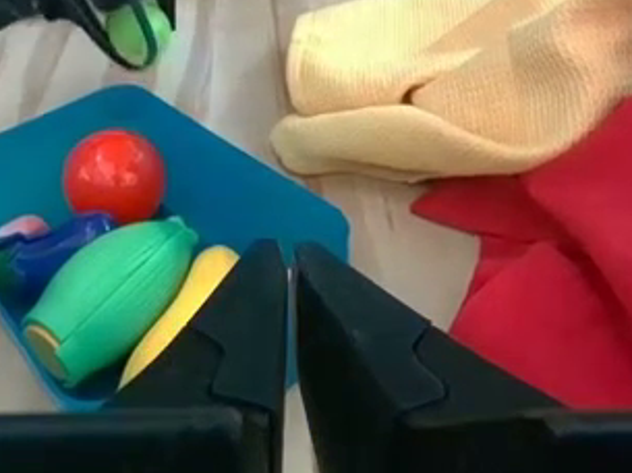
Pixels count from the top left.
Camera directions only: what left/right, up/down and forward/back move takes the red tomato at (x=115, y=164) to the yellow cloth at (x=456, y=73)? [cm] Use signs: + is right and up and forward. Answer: (17.8, 4.8, 3.1)
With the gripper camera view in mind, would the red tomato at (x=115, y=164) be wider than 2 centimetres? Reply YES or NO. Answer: YES
